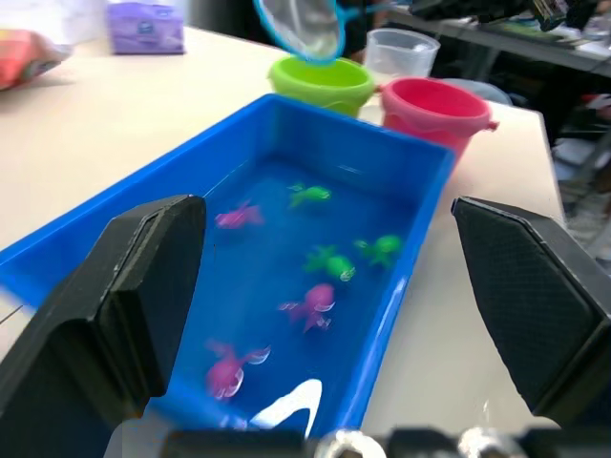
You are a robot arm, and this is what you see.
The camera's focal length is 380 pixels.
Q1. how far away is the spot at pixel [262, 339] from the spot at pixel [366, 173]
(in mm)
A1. 207 millimetres

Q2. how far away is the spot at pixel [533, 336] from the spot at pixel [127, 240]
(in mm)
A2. 75 millimetres

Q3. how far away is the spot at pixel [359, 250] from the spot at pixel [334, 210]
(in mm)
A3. 56 millimetres

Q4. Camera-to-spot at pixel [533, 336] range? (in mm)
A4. 67 millimetres

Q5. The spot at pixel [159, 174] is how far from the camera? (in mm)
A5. 266 millimetres

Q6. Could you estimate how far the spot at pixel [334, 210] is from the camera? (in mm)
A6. 342 millimetres

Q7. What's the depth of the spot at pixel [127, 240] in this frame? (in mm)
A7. 65 millimetres

